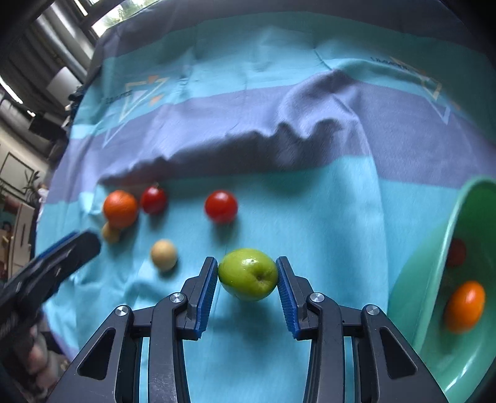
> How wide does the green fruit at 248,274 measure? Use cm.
About 3.7 centimetres.
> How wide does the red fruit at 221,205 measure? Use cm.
About 2.7 centimetres.
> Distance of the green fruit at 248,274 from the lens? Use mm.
105 millimetres or so.
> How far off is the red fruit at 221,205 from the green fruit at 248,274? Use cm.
Roughly 6.4 centimetres in a straight line.
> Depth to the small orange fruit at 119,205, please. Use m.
Depth: 0.167 metres.
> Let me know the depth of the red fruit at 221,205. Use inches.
About 5.9 inches.
